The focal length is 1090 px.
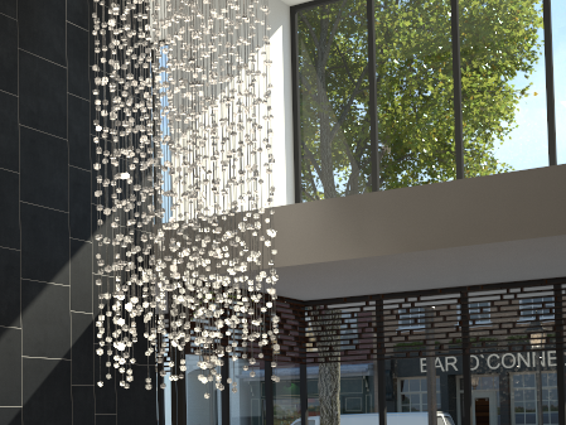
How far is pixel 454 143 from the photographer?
10.9 m

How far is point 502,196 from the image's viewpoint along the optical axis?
8138 millimetres

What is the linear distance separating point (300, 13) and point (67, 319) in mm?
5157

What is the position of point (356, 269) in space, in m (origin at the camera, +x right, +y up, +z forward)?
(0.60, -0.49, 9.19)

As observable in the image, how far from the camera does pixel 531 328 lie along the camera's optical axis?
10.2 metres

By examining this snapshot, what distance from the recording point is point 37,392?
7611 millimetres

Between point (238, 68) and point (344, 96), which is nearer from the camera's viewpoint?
point (238, 68)

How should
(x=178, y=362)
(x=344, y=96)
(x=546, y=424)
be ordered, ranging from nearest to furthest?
(x=178, y=362)
(x=546, y=424)
(x=344, y=96)

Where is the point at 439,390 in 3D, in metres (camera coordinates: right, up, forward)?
(1.50, -1.72, 10.52)

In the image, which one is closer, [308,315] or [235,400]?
[235,400]

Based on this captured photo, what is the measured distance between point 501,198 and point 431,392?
9.95ft

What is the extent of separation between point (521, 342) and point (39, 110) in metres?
4.94

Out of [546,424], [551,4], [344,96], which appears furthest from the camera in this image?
[344,96]

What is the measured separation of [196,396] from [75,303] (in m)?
1.80

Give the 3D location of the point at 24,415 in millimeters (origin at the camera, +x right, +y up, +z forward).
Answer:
(-1824, -1426, 7458)

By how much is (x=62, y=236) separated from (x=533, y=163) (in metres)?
4.64

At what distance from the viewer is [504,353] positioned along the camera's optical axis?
10.3 m

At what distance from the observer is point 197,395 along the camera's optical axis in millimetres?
9460

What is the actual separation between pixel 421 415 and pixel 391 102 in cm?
313

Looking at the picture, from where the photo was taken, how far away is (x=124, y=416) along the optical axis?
849 centimetres

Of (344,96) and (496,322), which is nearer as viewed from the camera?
(496,322)

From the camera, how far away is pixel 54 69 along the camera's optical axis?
830cm

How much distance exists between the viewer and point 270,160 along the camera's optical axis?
25.2 ft
